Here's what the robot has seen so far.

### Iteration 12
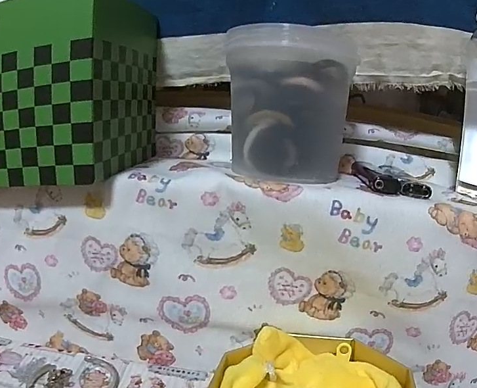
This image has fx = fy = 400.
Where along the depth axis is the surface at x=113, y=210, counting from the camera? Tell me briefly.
Maybe 0.259 metres.


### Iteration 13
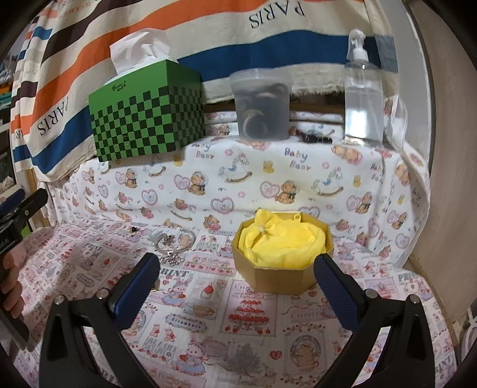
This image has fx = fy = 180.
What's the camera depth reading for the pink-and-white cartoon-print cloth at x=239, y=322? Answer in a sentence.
The camera is 0.152 metres from the pink-and-white cartoon-print cloth at x=239, y=322.

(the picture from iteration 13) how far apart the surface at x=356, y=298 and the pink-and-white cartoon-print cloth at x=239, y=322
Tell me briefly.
Best guess: 0.136 metres.

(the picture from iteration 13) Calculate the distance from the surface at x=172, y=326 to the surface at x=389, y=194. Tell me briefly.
Close to 0.321 metres.

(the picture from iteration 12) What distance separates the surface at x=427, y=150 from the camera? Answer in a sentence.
It's roughly 0.348 metres from the lens.

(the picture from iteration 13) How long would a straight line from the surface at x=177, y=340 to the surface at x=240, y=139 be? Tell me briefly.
About 0.271 metres apart.

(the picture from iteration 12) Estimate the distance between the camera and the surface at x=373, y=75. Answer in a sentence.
That's 0.303 metres.

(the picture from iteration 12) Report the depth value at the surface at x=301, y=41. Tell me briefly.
0.237 metres or so.

